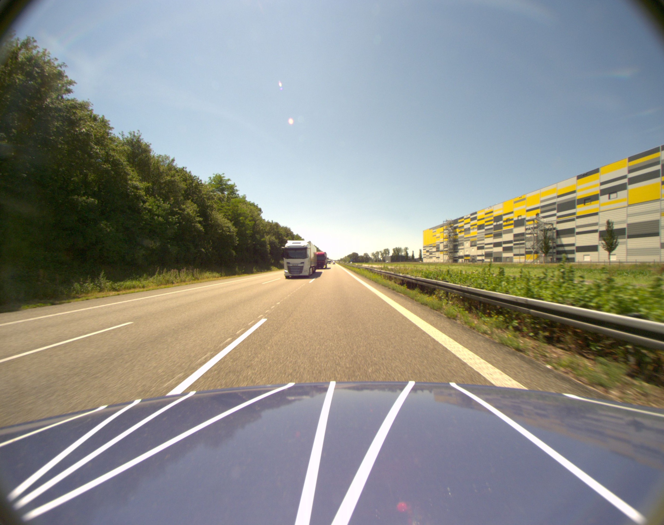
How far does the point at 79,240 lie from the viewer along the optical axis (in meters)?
15.9

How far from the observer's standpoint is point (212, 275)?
93.1 feet

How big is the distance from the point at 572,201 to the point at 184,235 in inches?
4274

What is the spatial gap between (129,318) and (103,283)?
35.6ft

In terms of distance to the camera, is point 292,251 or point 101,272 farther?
point 292,251

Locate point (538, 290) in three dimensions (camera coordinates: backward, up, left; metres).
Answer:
(-5.13, -0.56, -4.51)

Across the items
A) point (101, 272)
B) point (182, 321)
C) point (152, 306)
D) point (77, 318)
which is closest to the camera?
point (182, 321)

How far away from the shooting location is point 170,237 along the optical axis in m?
25.1

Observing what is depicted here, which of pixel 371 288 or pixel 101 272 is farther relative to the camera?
pixel 101 272

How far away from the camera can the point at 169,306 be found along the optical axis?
9.65 meters

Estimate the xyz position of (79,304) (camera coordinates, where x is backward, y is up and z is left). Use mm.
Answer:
(-11113, -1888, 12114)

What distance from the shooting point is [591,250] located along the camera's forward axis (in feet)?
230

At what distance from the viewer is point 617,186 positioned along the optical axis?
63590 millimetres

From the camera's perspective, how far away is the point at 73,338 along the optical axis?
5.65m

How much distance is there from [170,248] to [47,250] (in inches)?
345

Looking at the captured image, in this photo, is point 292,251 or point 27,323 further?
point 292,251

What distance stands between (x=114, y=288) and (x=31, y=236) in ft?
16.4

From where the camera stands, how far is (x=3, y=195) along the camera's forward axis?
453 inches

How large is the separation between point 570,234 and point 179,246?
108 metres

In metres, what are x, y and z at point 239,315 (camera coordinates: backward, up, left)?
(-7.59, -1.63, 3.04)

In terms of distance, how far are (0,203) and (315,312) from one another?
16930mm

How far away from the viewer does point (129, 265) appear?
20.4 m

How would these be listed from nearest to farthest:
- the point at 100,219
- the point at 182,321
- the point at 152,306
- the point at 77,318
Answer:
1. the point at 182,321
2. the point at 77,318
3. the point at 152,306
4. the point at 100,219
